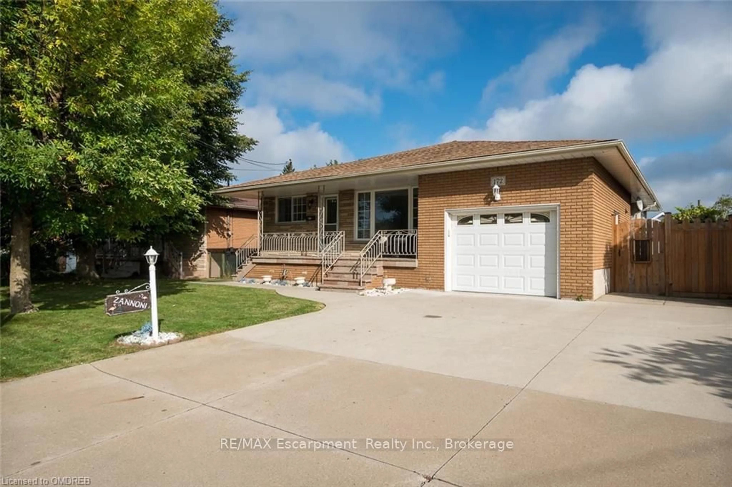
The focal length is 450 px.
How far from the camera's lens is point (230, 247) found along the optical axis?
2162cm

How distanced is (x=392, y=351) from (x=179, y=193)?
6248 mm

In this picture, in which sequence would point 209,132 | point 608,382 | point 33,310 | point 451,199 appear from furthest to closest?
1. point 209,132
2. point 451,199
3. point 33,310
4. point 608,382

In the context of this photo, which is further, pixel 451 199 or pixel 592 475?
pixel 451 199

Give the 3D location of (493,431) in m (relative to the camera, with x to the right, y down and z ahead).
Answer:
(0.98, 1.44, 3.40)

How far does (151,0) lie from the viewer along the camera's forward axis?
29.8ft

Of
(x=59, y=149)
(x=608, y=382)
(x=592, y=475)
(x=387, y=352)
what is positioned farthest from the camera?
(x=59, y=149)

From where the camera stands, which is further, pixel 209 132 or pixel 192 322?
pixel 209 132

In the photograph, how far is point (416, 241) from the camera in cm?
1376

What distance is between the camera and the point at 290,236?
17125 millimetres

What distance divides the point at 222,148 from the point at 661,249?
57.8 feet

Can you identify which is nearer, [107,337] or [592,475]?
[592,475]

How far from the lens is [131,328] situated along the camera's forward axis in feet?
24.2

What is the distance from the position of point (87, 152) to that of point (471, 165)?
872cm

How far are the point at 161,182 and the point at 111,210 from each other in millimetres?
1696

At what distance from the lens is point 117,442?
335 centimetres

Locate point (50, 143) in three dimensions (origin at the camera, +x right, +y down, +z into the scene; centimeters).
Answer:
(-545, -172, 769)

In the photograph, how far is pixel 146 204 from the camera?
30.7 feet

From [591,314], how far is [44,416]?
28.0 ft

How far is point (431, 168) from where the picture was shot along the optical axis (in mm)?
12508

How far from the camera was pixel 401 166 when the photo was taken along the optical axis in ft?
42.2

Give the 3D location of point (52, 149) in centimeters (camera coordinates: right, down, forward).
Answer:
(-520, -156, 739)

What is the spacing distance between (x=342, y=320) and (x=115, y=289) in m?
9.03
